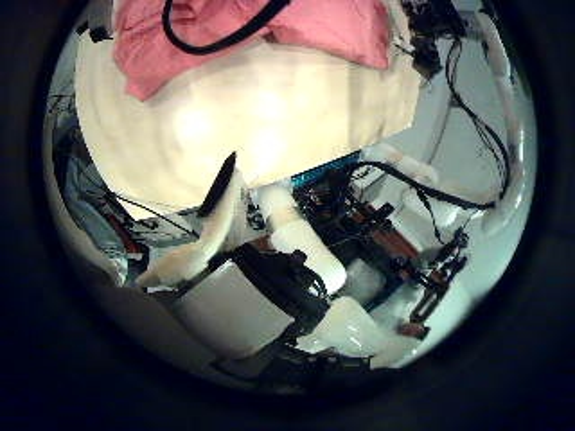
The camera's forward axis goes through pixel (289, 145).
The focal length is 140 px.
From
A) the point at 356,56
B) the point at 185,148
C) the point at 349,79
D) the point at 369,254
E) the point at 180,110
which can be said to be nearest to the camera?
the point at 180,110

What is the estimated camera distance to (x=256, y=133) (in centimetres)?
26.6

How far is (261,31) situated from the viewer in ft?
0.530

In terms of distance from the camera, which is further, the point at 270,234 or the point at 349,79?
the point at 349,79

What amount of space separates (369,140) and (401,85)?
271mm

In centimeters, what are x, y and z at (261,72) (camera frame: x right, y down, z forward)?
(-5.0, -12.8, 21.8)

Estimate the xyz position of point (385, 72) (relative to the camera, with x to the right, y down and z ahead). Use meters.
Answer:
(0.305, -0.233, 0.342)

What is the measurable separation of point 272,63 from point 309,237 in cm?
33.3

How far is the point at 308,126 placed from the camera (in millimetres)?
312

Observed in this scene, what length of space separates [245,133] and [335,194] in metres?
0.638

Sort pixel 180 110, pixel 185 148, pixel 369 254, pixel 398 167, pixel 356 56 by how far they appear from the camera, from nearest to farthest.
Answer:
pixel 180 110
pixel 185 148
pixel 356 56
pixel 398 167
pixel 369 254

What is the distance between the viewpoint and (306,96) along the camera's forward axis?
0.901 feet

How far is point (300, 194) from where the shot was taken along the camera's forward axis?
19.96 inches

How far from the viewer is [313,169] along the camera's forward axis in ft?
1.503

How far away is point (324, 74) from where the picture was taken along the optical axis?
269 millimetres

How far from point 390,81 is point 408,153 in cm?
102.5

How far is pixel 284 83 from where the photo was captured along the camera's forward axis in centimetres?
24.5

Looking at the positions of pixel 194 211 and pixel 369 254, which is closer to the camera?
pixel 194 211

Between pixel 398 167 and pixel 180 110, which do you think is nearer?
pixel 180 110

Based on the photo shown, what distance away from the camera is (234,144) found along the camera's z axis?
0.256 meters

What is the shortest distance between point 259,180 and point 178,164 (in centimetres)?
18.4

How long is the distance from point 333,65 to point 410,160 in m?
0.416

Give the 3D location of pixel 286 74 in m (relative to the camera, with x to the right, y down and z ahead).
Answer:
(-0.006, -0.134, 0.238)
